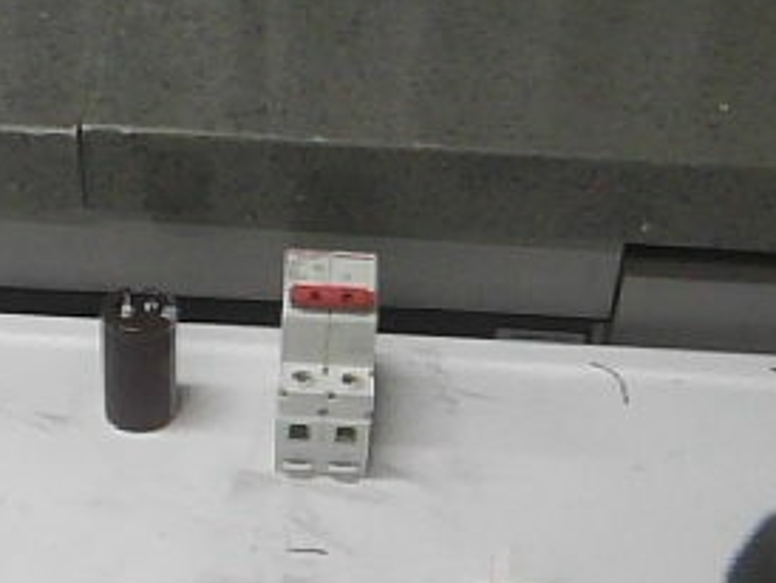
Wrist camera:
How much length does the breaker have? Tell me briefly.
Approximately 3.3 in.

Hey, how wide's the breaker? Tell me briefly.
Probably around 1.3 in.

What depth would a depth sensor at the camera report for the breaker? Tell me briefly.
20.3 in.

